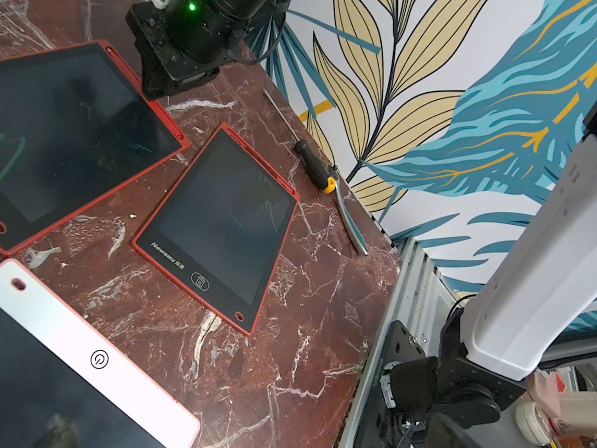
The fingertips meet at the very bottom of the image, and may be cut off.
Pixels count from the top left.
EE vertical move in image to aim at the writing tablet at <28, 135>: up
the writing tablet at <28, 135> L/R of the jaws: left
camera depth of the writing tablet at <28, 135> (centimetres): 30
